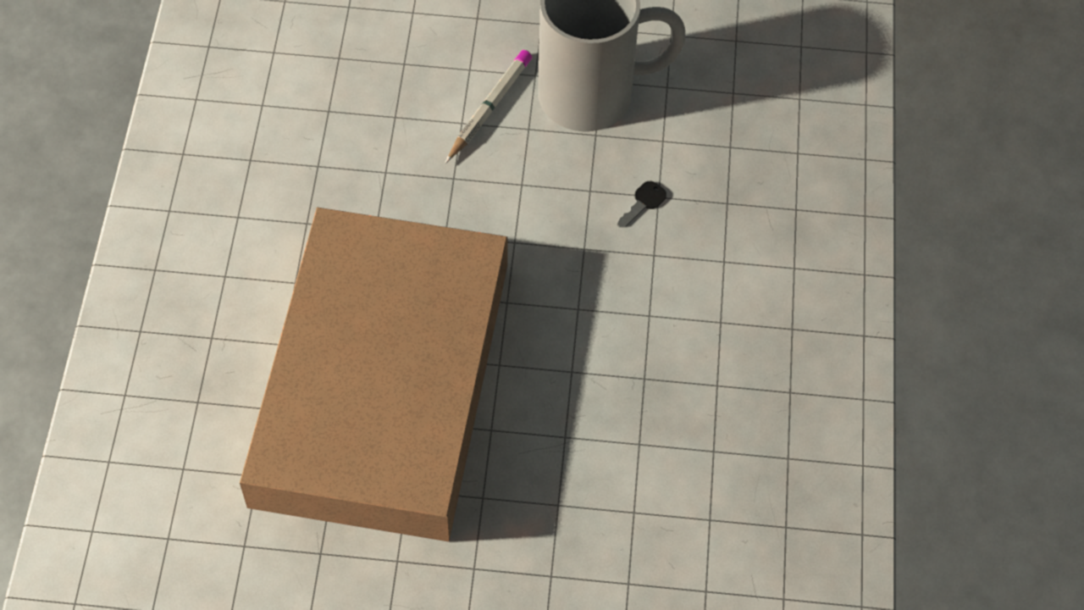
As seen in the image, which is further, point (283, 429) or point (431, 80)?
point (431, 80)

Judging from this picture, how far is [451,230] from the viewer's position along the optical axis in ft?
4.08

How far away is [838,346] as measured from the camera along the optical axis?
1.25 meters

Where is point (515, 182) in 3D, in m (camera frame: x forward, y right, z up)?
(1.315, -0.019, 0.089)

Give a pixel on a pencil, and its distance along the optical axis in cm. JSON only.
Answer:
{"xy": [490, 102], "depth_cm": 133.9}

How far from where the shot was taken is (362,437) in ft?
3.82

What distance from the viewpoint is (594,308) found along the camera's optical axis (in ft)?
4.14

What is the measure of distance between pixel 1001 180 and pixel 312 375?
1.28 m

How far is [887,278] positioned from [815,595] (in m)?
0.25

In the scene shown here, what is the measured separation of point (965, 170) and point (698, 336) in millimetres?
1085

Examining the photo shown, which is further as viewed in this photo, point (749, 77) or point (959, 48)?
point (959, 48)

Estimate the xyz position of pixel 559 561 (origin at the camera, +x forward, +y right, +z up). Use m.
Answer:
(1.168, 0.011, -0.166)

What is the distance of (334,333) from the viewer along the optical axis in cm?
120.2

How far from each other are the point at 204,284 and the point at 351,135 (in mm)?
161

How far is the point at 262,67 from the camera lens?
1.36m

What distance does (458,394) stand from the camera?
46.49 inches

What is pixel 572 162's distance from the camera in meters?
1.32

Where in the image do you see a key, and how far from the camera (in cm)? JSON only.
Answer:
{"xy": [644, 201], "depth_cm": 130.5}

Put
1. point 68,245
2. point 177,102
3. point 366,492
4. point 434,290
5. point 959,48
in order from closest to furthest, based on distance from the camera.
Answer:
point 366,492 → point 434,290 → point 177,102 → point 68,245 → point 959,48
